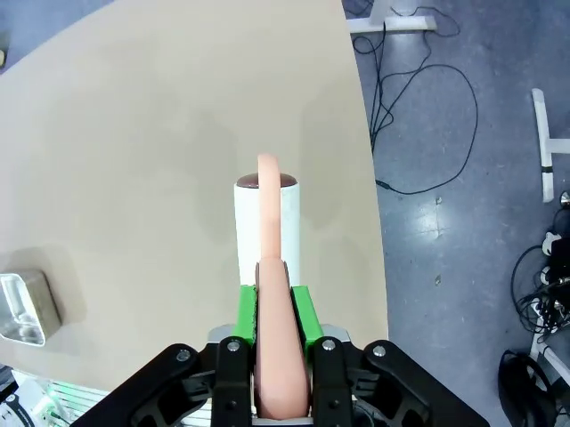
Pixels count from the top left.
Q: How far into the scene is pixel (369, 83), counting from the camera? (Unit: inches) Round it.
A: ~42 in
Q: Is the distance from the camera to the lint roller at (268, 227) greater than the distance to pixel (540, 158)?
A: no
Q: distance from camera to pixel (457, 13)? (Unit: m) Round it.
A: ~0.95 m
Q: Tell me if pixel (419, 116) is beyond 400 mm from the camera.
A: yes
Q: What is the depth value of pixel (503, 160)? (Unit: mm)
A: ~1048 mm
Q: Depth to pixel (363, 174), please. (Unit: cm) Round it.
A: ~33 cm
